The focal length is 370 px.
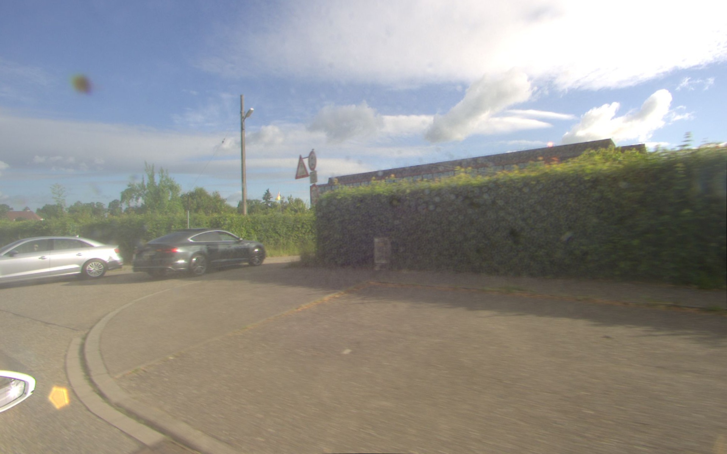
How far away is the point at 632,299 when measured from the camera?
228 inches

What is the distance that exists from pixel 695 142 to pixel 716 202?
1032 millimetres

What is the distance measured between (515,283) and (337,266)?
5.11 m

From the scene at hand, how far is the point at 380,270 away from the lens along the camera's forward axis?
9.61 m

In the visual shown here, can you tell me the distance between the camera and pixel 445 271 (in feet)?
29.1

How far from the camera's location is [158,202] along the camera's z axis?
25.7 m

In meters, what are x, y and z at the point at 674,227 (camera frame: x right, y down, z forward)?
(5.37, -0.10, 6.43)

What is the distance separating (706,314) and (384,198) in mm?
6662

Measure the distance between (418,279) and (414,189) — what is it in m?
2.48

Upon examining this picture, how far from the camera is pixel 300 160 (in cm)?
1221

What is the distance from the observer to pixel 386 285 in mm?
7856

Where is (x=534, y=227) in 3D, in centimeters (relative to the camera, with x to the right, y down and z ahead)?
(352, -12, 766)

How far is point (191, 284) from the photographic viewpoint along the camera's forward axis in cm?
912

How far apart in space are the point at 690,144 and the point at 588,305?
3338mm

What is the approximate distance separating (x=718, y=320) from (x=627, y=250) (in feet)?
7.59

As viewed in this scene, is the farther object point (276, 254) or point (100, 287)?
point (276, 254)

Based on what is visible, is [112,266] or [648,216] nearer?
[648,216]

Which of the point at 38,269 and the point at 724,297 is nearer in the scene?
the point at 724,297

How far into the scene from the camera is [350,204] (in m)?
10.4

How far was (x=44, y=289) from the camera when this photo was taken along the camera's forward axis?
955cm

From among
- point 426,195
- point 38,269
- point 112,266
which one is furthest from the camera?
point 112,266

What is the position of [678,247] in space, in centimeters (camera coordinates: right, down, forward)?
(551, 22, 651)

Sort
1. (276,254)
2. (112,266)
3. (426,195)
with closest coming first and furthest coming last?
(426,195) → (112,266) → (276,254)
